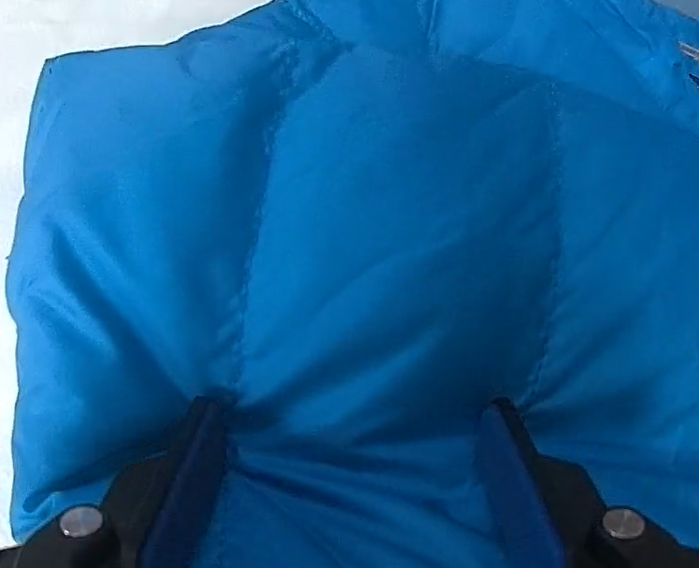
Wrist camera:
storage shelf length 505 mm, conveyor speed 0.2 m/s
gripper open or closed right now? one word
Open
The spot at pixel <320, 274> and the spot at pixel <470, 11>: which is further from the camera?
spot at pixel <470, 11>
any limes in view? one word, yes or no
No
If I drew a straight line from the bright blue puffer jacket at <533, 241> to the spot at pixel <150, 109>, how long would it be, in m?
0.090
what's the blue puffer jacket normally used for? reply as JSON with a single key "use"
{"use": "keeping warm in cold weather"}
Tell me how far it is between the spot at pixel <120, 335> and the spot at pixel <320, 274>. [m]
0.042
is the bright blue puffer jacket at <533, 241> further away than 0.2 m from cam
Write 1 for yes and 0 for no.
0
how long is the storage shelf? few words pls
505 mm
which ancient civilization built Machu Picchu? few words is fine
The Inca
